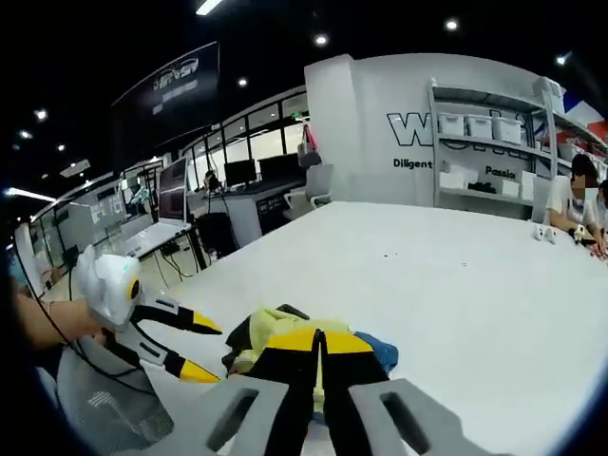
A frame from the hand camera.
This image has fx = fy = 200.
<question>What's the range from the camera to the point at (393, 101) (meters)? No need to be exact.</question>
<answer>It's about 2.1 meters away.</answer>
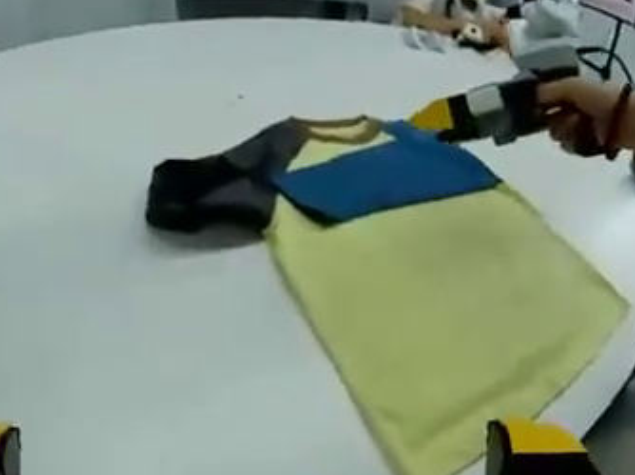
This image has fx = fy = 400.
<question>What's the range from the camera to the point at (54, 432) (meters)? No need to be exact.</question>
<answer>It's about 0.2 meters away.</answer>
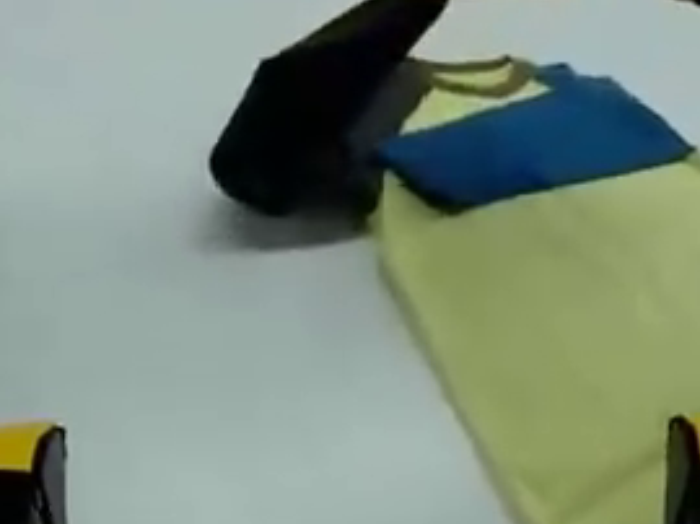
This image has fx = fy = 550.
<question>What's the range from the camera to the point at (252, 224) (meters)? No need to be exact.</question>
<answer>It's about 0.3 meters away.</answer>
